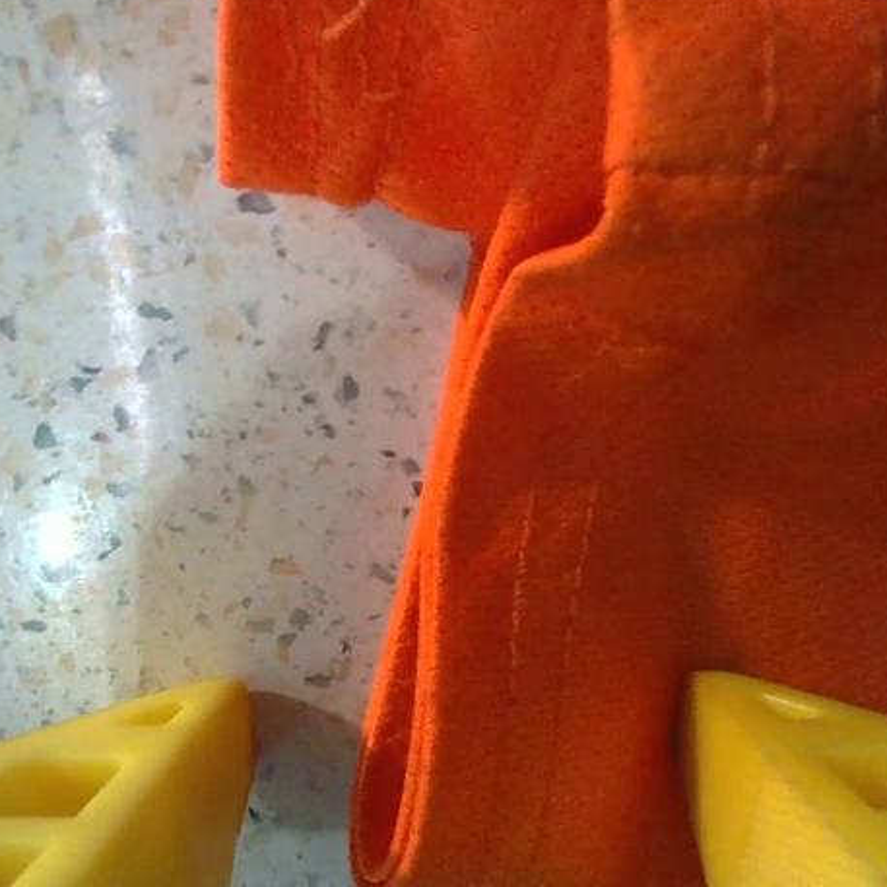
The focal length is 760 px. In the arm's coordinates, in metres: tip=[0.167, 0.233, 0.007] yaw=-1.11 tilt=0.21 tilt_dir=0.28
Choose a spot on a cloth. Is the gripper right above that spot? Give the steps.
Cloth: at (754, 426)
Going straight down, the gripper lands at: (464, 711)
Gap right in the image ≈ 0.030 m
Gap up in the image ≈ 0.036 m
Image right, in the arm's axes = (cos(yaw), sin(yaw)) = (cos(-1.11), sin(-1.11)) = (0.445, -0.896)
Image up, in the arm's axes = (-sin(yaw), cos(yaw)) = (0.896, 0.445)
Move = gap right × image right + gap up × image up = 0.030 × (0.445, -0.896) + 0.036 × (0.896, 0.445) = (0.046, -0.011) m
New position = tip + move = (0.167, 0.233) + (0.046, -0.011) = (0.213, 0.222) m
Distance to move = √(0.046² + (-0.011)²) = 0.047 m
Lined up (within 0.02 m)? 0.047 ≥ 0.02, so no
